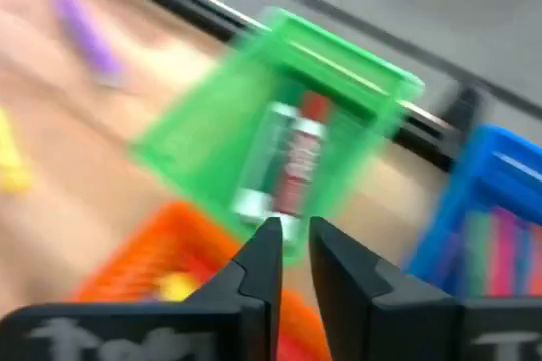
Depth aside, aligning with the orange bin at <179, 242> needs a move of 6.3 cm to the left and 4.5 cm down.
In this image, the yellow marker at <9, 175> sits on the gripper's left.
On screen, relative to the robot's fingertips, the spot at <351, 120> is higher.
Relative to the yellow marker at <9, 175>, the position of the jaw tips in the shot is lower.
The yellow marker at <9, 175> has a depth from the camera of 23.8 cm.
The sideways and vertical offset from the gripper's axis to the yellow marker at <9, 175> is 20.3 cm to the left and 2.7 cm down.
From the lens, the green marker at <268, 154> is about 23.5 cm away.
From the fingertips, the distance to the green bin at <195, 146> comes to 13.5 cm.
